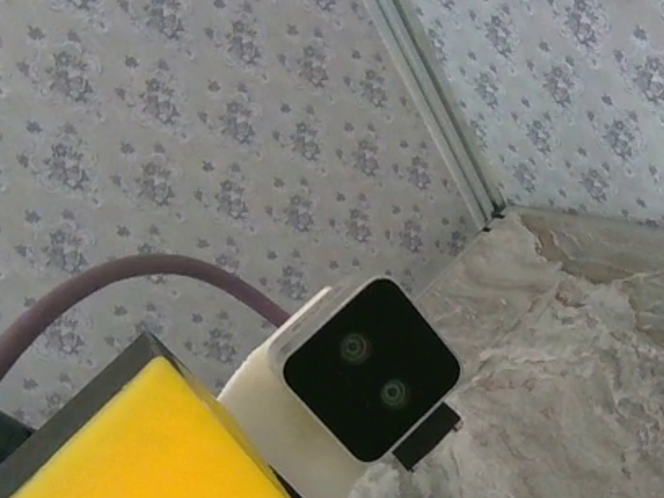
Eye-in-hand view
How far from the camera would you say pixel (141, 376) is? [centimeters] 9.4 cm
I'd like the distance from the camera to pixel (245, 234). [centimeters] 77.0 cm
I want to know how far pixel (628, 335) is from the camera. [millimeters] 566 mm
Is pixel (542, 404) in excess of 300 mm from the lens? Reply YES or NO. YES
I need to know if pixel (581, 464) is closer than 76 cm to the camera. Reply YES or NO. YES
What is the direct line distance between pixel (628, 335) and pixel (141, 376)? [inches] 22.2 in
